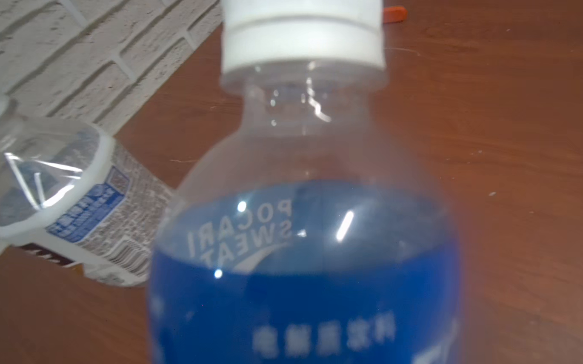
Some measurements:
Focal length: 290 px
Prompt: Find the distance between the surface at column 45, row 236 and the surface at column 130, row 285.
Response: 0.056 metres

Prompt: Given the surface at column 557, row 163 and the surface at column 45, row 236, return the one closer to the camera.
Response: The surface at column 45, row 236

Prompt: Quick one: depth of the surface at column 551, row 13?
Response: 0.319 metres

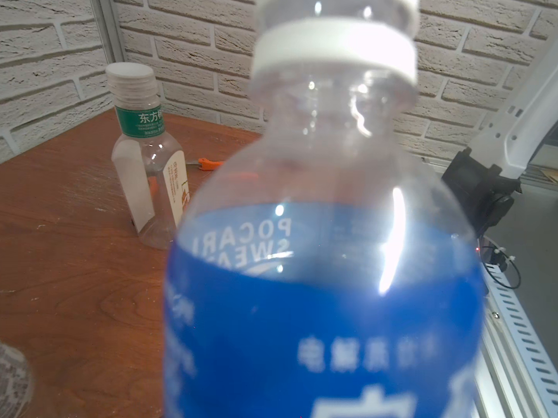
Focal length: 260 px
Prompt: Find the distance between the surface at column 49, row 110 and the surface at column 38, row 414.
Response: 0.563 metres

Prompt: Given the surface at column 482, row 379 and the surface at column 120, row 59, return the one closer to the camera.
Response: The surface at column 482, row 379

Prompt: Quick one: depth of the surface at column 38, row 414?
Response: 0.240 metres

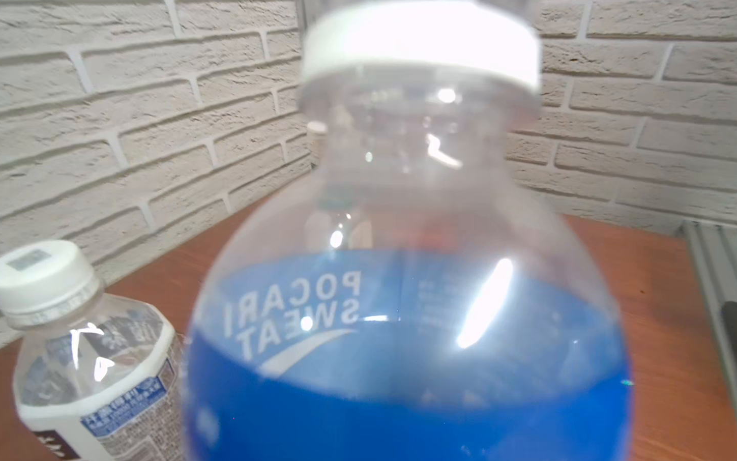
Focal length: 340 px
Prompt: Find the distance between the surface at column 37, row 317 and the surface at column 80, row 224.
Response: 0.443 metres

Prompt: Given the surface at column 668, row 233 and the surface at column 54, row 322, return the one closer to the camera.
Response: The surface at column 54, row 322

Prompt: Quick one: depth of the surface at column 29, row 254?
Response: 0.144 metres

